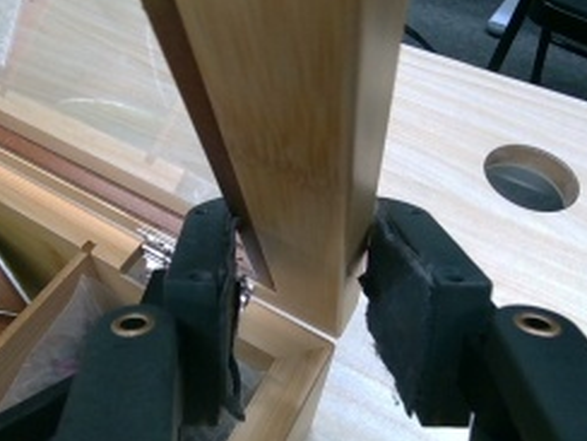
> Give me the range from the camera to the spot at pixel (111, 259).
15.8 cm.
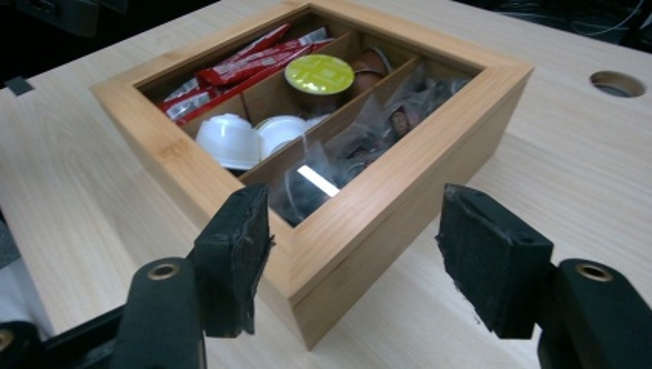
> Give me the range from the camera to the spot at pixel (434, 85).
26.5 cm.
